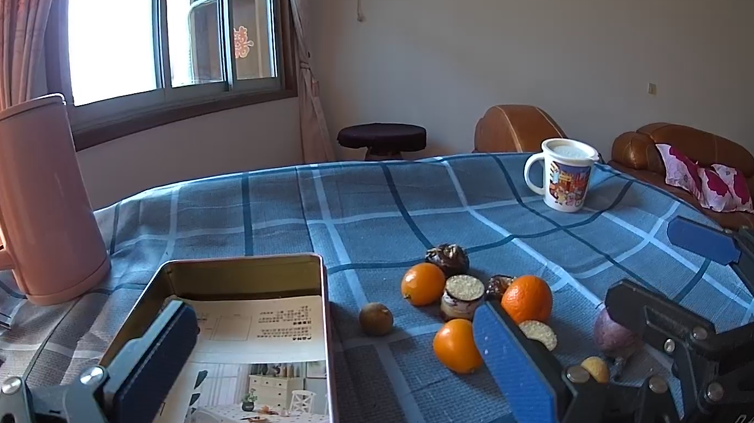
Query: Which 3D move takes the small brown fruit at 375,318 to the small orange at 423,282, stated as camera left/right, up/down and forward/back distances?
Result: 4.5 cm to the right, 2.2 cm up, 2.8 cm forward
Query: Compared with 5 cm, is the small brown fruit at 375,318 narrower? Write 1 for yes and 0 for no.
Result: 1
